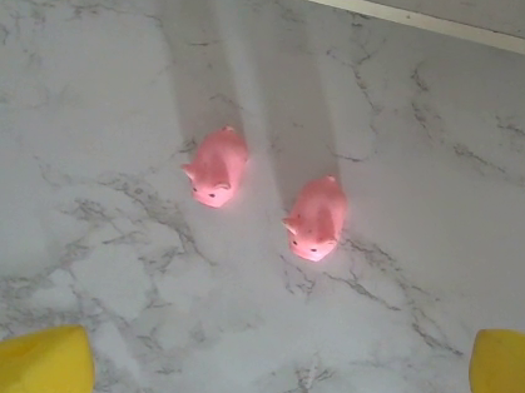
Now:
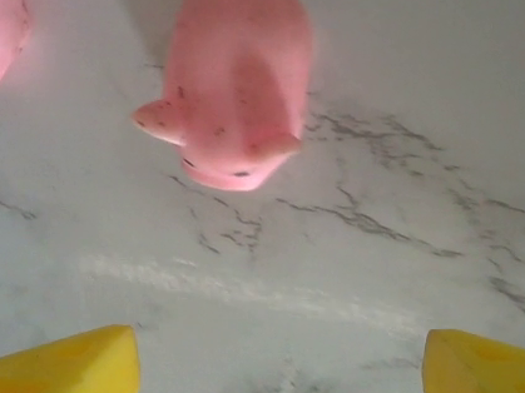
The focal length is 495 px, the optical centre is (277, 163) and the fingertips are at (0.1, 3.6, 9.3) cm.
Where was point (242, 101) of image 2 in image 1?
[319, 222]
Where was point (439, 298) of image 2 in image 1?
[389, 331]
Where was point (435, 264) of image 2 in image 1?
[388, 313]
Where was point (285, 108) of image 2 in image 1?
[333, 227]
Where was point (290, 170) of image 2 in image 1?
[331, 259]
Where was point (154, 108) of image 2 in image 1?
[289, 219]
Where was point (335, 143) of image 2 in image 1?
[351, 251]
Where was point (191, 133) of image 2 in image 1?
[299, 230]
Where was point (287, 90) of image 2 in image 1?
[335, 221]
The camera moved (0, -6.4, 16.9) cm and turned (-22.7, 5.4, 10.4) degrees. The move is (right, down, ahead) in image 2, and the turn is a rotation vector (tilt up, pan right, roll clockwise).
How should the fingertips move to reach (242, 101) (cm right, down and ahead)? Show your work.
In image 1: (319, 222)
Lens distortion: small
Without the rotation = (319, 222) rotated by (22.7, -5.4, -10.4) degrees = (264, 18)
Shift in y = 18 - 101 = -83 px
Pixels from centre = 18 - 163 = -145 px
Depth = (focal length * move down - pixels from centre * move ahead) / shift = (495 * (-6.4) - (-145) * 16.9) / (-83) = (-3168 - (-2450.5)) / (-83) = -717.5 / (-83) = 8.6 cm
Right of the camera = (x - centre x) * depth / focal length = (242 - 277) * 8.6 / 495 = -0.6 cm
Down from the camera = (y - centre y) * depth / focal length = (101 - 163) * 8.6 / 495 = -1.1 cm
From the fingertips = (right, down, depth) - fingertips = (-0.6, -1.1, 8.6) - (0.1, 3.6, 9.3) = (-0.7, -4.7, -0.7) cm
If I closed now, would that point be between the fingertips? no
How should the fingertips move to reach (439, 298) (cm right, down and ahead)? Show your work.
In image 1: (389, 331)
Lens distortion: small
Without the rotation = (389, 331) rotated by (22.7, -5.4, -10.4) degrees = (346, 111)
Shift in y = 111 - 298 = -187 px
Pixels from centre = 111 - 163 = -52 px
Depth = (focal length * move down - pixels from centre * move ahead) / shift = (495 * (-6.4) - (-52) * 16.9) / (-187) = (-3168 - (-878.8)) / (-187) = -2289.2 / (-187) = 12.2 cm
Right of the camera = (x - centre x) * depth / focal length = (439 - 277) * 12.2 / 495 = 4.0 cm
Down from the camera = (y - centre y) * depth / focal length = (298 - 163) * 12.2 / 495 = 3.3 cm
From the fingertips = (right, down, depth) - fingertips = (4.0, 3.3, 12.2) - (0.1, 3.6, 9.3) = (3.9, -0.3, 2.9) cm
If I closed now, would that point be between the fingertips? no
